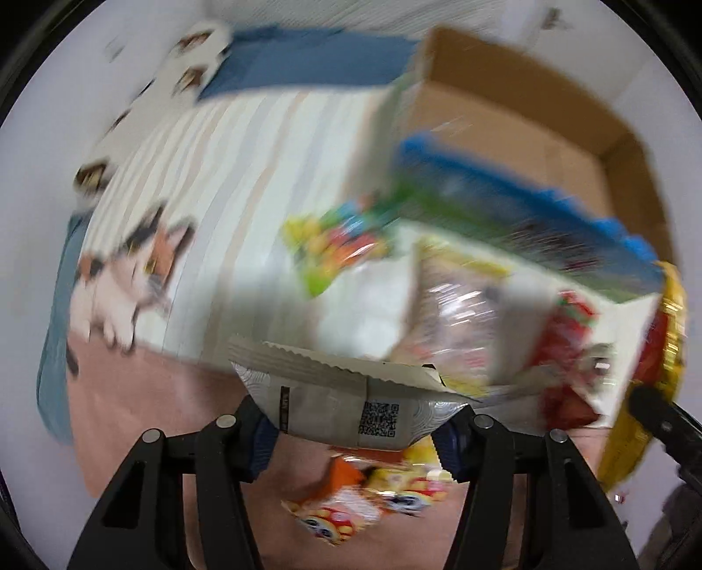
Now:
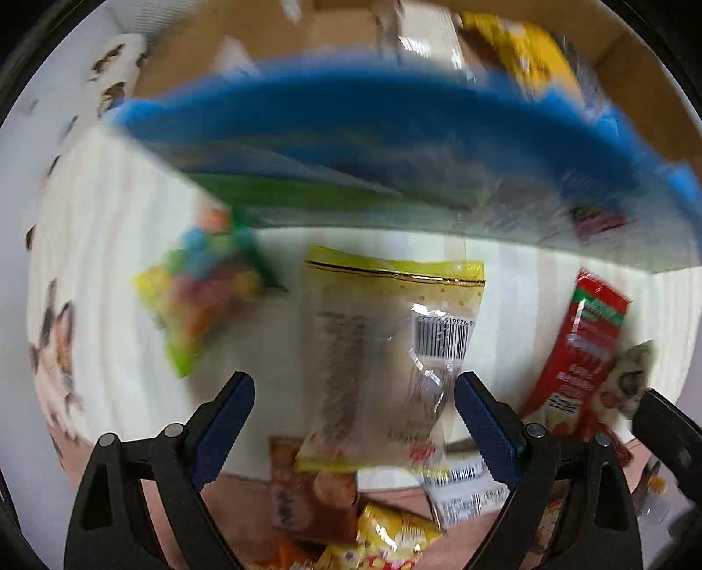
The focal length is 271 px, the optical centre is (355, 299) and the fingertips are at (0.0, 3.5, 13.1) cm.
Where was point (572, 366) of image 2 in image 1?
[556, 345]
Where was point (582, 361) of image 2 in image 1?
[564, 344]
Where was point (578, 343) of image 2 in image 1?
[561, 330]
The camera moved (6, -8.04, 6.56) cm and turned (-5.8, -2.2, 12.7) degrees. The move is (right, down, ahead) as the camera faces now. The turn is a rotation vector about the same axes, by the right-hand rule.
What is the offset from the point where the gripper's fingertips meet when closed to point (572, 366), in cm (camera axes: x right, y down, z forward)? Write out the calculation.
Match in image 1: (556, 345)
Lens distortion: too large to triangulate
Depth: about 16.6 cm
Right of the camera: about 17.9 cm
Down from the camera: about 5.5 cm
Offset = (right, down, depth) - fingertips = (17.9, 5.5, 16.6) - (0.0, 3.5, 13.1) = (17.9, 2.0, 3.5) cm
Between the fingers? no
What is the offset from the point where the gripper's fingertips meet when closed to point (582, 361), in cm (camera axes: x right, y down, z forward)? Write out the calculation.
Match in image 1: (564, 344)
Lens distortion: too large to triangulate
Depth: about 16.2 cm
Right of the camera: about 18.9 cm
Down from the camera: about 5.1 cm
Offset = (right, down, depth) - fingertips = (18.9, 5.1, 16.2) - (0.0, 3.5, 13.1) = (18.9, 1.6, 3.1) cm
Between the fingers? no
